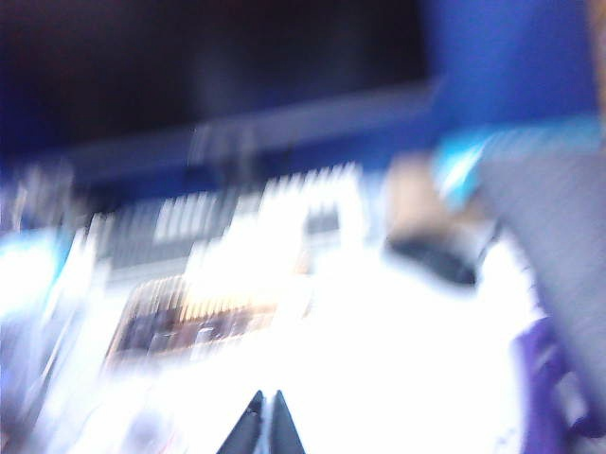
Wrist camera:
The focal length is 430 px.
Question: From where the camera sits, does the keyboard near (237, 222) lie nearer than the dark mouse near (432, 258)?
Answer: nope

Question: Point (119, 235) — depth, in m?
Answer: Roughly 0.670 m from the viewpoint.

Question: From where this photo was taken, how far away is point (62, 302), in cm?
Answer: About 59.9 cm from the camera.

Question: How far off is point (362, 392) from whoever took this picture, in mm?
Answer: It's about 394 mm away.

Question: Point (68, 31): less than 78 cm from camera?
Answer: yep

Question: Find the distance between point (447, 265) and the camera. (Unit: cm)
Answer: Estimated at 47.1 cm.

